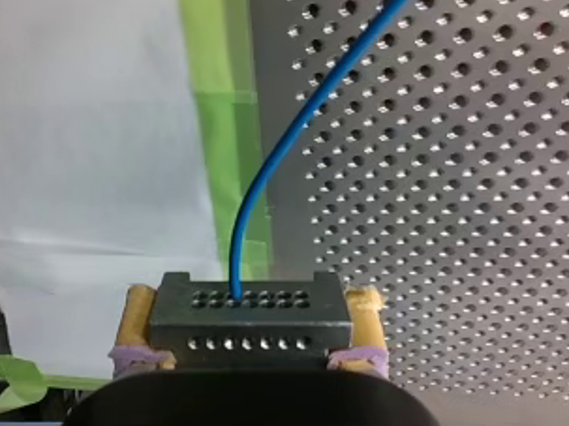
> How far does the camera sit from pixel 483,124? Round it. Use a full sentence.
Pixel 483,124 is at a depth of 35 centimeters.
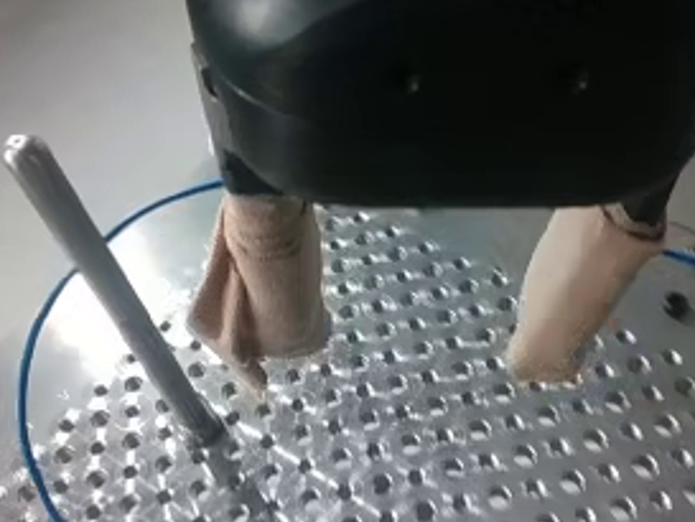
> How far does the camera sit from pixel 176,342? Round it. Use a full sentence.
Pixel 176,342 is at a depth of 36 centimeters.
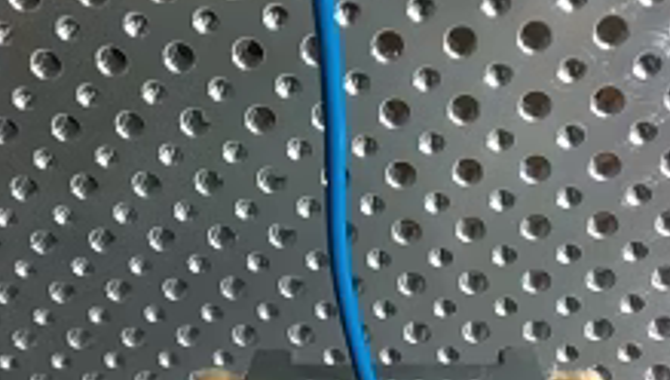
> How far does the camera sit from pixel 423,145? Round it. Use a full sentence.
Pixel 423,145 is at a depth of 27 centimeters.
